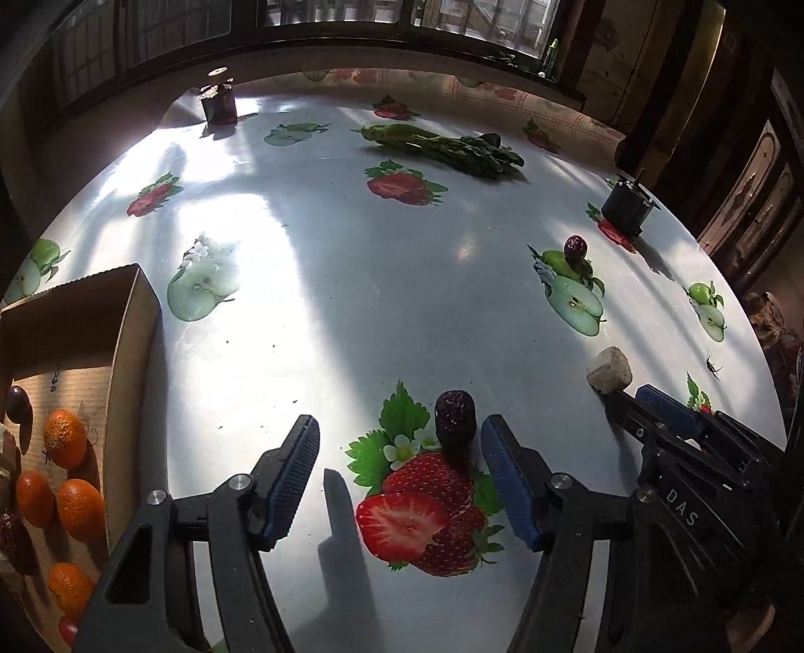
Question: How wide should I open the fingers to get around the dark red date near (455, 417)?
a. 1.8 centimetres
b. 0.8 centimetres
Answer: a. 1.8 centimetres

Question: Between the small dark jar near (220, 103) and the dark red date near (455, 417), what's closest to the camera?
a. the dark red date
b. the small dark jar
Answer: a. the dark red date

Question: Depth of the cylinder near (627, 208) from the viewer?
a. 27.8 centimetres
b. 15.7 centimetres
Answer: a. 27.8 centimetres

Question: I want to know how far the cardboard box near (136, 322) is from the camera.
a. 20.8 centimetres
b. 12.1 centimetres
Answer: b. 12.1 centimetres

